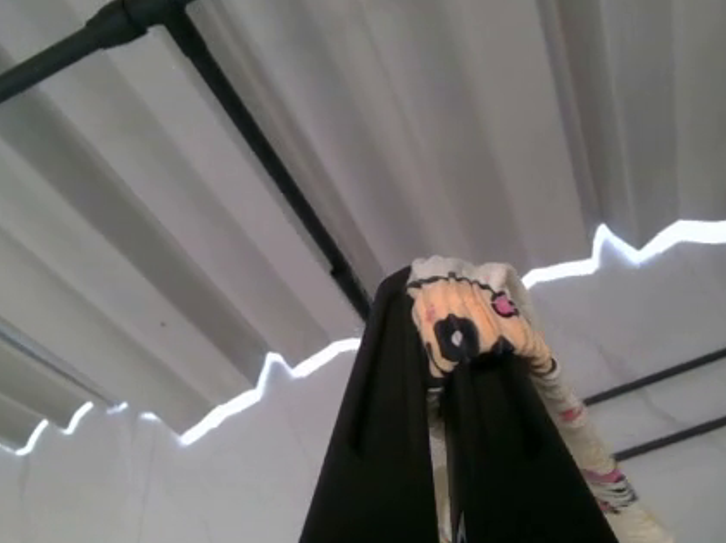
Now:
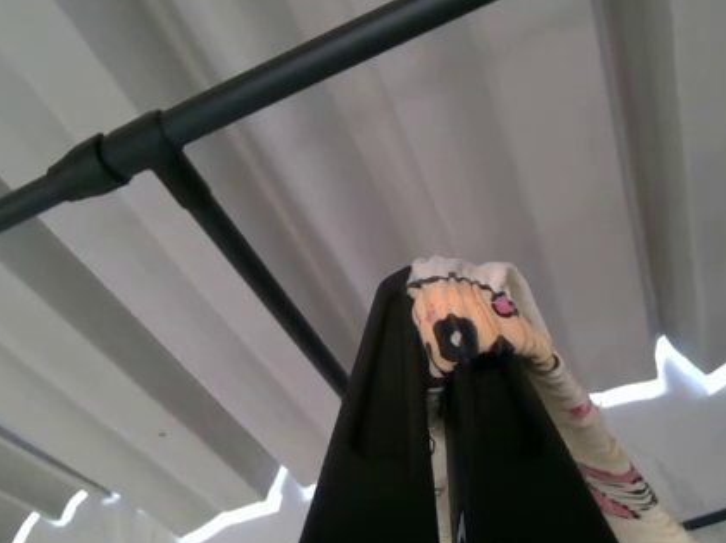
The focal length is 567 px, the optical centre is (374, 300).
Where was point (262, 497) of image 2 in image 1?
[253, 384]
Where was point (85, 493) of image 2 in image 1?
[90, 404]
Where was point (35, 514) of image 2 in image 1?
[44, 420]
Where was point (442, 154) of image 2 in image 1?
[402, 60]
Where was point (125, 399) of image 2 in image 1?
[125, 299]
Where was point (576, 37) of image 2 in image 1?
out of view
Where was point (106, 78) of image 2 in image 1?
out of view
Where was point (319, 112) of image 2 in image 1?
[292, 20]
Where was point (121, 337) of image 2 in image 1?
[120, 237]
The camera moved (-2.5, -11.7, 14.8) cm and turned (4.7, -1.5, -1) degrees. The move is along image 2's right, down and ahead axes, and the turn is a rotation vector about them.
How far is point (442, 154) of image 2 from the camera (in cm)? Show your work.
Match in image 1: (402, 60)
Lens distortion: small
Corrected for the turn = (402, 60) rotated by (-4.7, 1.5, 1) degrees = (420, 113)
Disparity in y = 113 - 154 = -41 px
Pixels from centre = 113 - 300 = -187 px
Depth = (focal length * move down - pixels from centre * move ahead) / disparity = (567 * (-11.7) - (-187) * 14.8) / (-41) = (-6633.9 - (-2767.6)) / (-41) = -3866.3 / (-41) = 94.3 cm
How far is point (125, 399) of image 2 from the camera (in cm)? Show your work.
Match in image 1: (125, 299)
Lens distortion: small
Corrected for the turn = (125, 299) rotated by (-4.7, 1.5, 1) degrees = (141, 341)
Disparity in y = 341 - 399 = -58 px
Pixels from centre = 341 - 300 = 41 px
Depth = (focal length * move down - pixels from centre * move ahead) / disparity = (567 * (-11.7) - 41 * 14.8) / (-58) = (-6633.9 - 606.8) / (-58) = -7240.7 / (-58) = 124.8 cm
